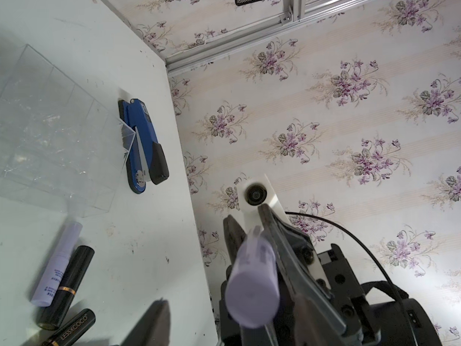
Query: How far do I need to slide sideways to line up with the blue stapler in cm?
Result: left by 15.1 cm
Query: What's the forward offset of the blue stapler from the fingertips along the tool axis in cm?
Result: about 32.4 cm
